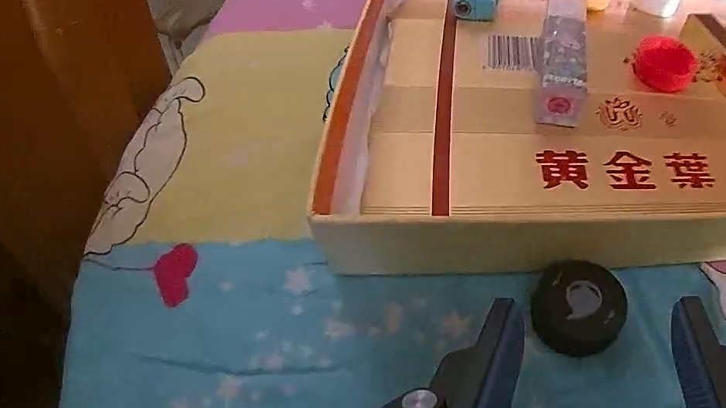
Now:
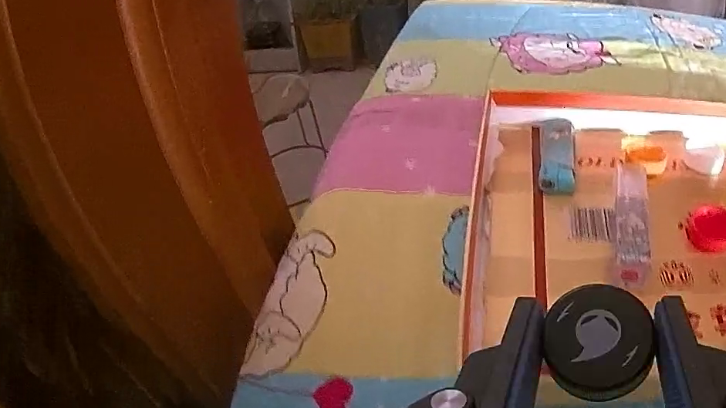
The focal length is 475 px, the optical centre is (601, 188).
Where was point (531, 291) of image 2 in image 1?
[430, 125]
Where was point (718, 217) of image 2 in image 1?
[673, 52]
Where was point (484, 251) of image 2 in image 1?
[377, 81]
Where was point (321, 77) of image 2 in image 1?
out of view
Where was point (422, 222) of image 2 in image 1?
[309, 57]
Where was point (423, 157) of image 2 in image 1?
out of view
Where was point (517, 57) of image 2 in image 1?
out of view
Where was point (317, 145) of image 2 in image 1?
hidden
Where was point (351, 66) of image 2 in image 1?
out of view
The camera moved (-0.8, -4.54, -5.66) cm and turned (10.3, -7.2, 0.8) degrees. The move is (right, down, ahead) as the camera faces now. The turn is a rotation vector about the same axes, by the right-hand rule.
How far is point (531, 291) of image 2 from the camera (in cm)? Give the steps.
Match in image 1: (430, 125)
Lens distortion: too large to triangulate
Depth ~ 24.6 cm
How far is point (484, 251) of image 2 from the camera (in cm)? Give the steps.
Match in image 1: (377, 81)
Lens distortion: too large to triangulate
Depth ~ 25.6 cm
